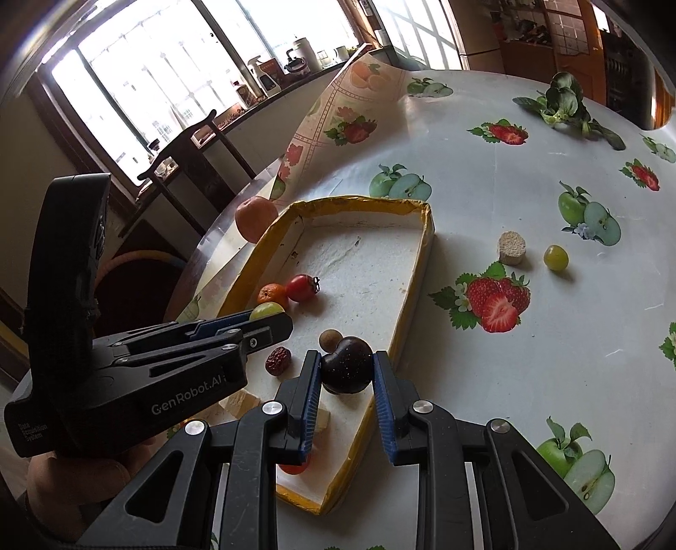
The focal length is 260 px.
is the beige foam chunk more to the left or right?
Right
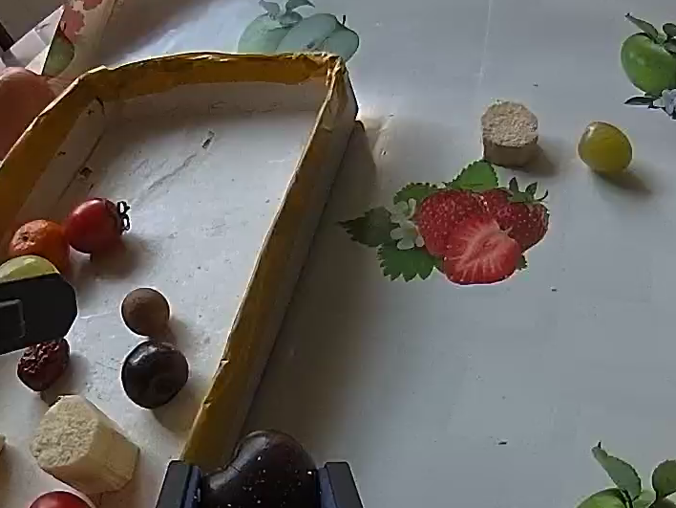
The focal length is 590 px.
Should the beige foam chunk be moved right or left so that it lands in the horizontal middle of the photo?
Right
